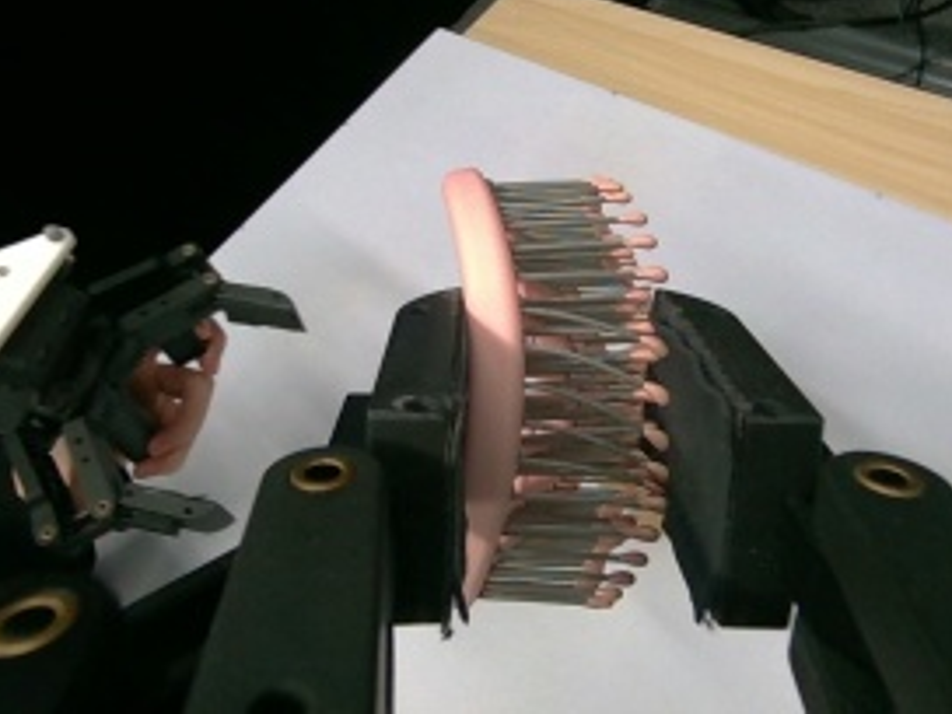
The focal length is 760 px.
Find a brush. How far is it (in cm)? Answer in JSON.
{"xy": [561, 442], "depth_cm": 10.0}
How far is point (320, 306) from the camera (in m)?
0.550
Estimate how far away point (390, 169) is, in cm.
59.9
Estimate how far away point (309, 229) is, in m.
0.597
